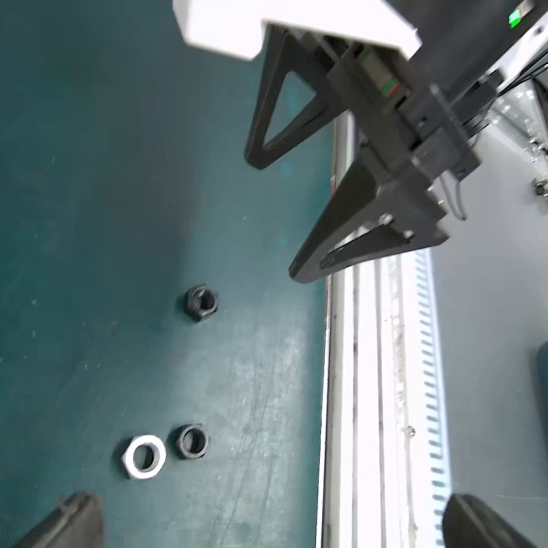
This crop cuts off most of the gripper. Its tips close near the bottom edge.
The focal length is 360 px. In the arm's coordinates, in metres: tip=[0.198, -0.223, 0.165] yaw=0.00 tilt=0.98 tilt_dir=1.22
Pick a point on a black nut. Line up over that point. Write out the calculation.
Black nut: pixel (202, 298)
Where the gripper would land: (154, 499)
Gap right in the picture ≈ 0.017 m
Gap up in the picture ≈ 0.132 m
Picture right, in the arm's axes = (cos(yaw), sin(yaw)) = (cos(0.00), sin(0.00)) = (1.000, 0.000)
Picture up, in the arm's axes = (-sin(yaw), cos(yaw)) = (0.000, 1.000)
Move = gap right × picture right + gap up × picture up = 0.017 × (1.000, 0.000) + 0.132 × (0.000, 1.000) = (0.017, 0.132) m
Goal = tip + move = (0.198, -0.223) + (0.017, 0.132) = (0.215, -0.091) m
Length of the move = √(0.017² + 0.132²) = 0.133 m
Lined up already (within 0.02 m)? 0.133 ≥ 0.02, so no
